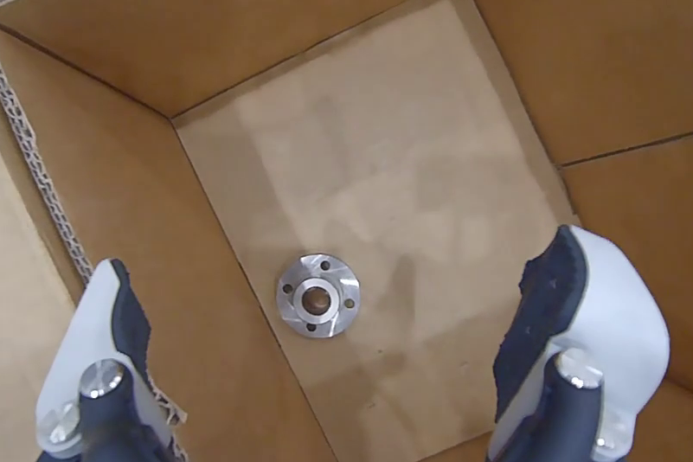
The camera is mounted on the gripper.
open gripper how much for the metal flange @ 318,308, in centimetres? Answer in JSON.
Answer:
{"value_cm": 5.6}
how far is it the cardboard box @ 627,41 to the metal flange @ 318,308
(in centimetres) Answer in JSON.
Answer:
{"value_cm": 21.8}
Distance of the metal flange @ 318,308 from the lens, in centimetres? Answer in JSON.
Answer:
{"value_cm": 27.6}
